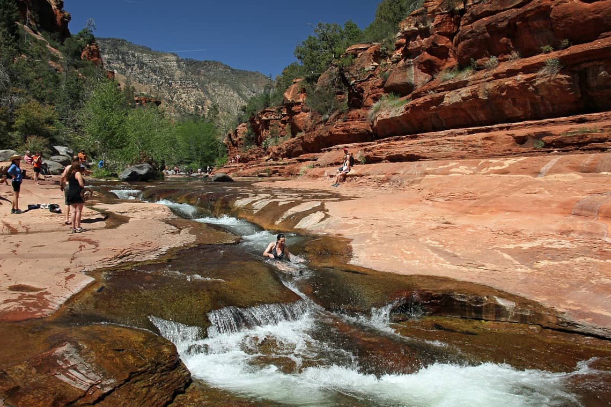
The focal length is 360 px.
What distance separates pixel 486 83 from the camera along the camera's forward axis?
14.1 metres

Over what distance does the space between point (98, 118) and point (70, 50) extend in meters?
51.8

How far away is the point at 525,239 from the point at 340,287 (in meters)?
3.76

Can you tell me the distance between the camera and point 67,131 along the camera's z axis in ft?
107

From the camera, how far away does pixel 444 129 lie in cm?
1597

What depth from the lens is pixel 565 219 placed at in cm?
706

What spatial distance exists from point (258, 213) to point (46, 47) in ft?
229

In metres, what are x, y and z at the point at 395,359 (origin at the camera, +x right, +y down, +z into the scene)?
(1.11, 1.93, 4.43)

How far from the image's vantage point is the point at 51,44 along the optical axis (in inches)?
2664

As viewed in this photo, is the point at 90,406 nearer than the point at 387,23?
Yes

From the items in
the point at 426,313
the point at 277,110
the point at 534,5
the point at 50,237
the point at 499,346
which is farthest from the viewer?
the point at 277,110

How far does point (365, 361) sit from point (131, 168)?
80.1 ft

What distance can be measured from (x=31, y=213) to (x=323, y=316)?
8857 millimetres

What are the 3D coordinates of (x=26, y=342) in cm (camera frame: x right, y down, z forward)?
(-268, 134, 352)

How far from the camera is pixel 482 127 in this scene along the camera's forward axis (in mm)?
13837

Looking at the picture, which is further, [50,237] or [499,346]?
[50,237]

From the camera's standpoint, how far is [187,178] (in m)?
33.7

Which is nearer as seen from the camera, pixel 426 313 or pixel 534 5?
pixel 426 313

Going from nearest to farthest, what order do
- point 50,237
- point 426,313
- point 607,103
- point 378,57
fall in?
1. point 426,313
2. point 50,237
3. point 607,103
4. point 378,57

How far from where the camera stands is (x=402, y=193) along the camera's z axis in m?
12.3

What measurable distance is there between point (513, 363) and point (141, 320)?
15.3 feet

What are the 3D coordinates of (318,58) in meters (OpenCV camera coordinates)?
(1.26, -13.98, 34.60)

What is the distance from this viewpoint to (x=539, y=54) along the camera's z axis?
42.8 feet
